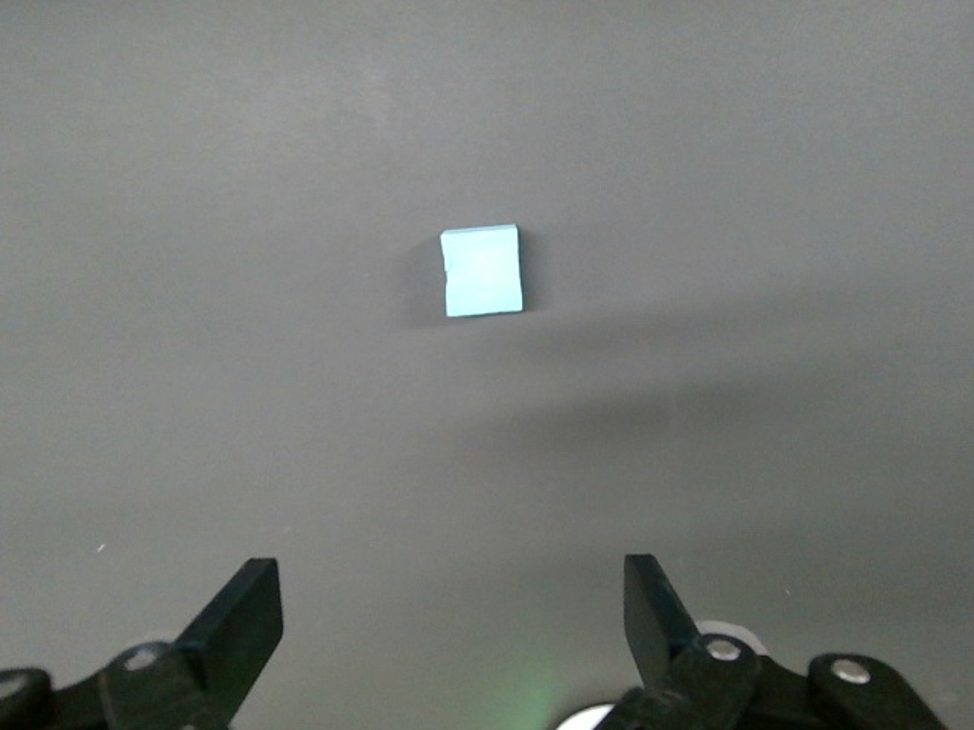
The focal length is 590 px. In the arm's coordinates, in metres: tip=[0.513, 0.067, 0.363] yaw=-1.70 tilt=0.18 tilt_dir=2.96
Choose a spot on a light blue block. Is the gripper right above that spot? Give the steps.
Light blue block: at (483, 271)
Spot straight below the gripper: (483, 332)
Gap right in the picture: about 0.003 m
Gap up in the picture: about 0.058 m
Picture right, in the arm's axes = (cos(yaw), sin(yaw)) = (cos(-1.70), sin(-1.70)) = (-0.129, -0.992)
Picture up, in the arm's axes = (-sin(yaw), cos(yaw)) = (0.992, -0.129)
Move = gap right * picture right + gap up * picture up = 0.003 * (-0.129, -0.992) + 0.058 * (0.992, -0.129) = (0.057, -0.010) m
New position = tip + move = (0.513, 0.067) + (0.057, -0.010) = (0.570, 0.057) m
Length of the move = sqrt(0.057^2 + (-0.010)^2) = 0.058 m
Lined up (within 0.02 m)? 0.058 >= 0.02, so no
